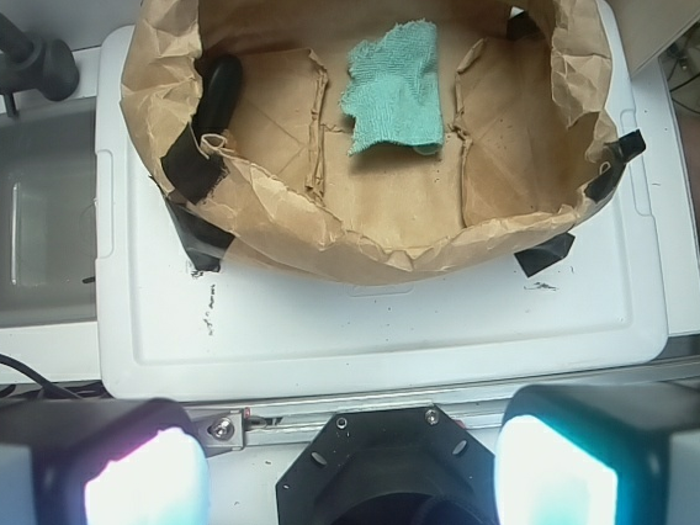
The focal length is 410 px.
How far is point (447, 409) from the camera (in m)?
0.283
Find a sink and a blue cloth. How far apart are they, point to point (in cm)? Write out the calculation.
Sink: pixel (30, 215), depth ≈ 31.1 cm
Blue cloth: pixel (393, 89), depth ≈ 28.0 cm
Offset across the image ≈ 29.7 cm
Depth offset = 31.1 - 28.0 = 3.1 cm
Straight-line distance = sqrt(offset across the image^2 + depth offset^2) = sqrt(29.7^2 + 3.1^2) = 29.9 cm
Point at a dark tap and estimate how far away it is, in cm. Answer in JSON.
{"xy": [17, 53], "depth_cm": 26.7}
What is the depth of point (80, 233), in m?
0.308
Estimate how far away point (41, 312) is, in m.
0.302
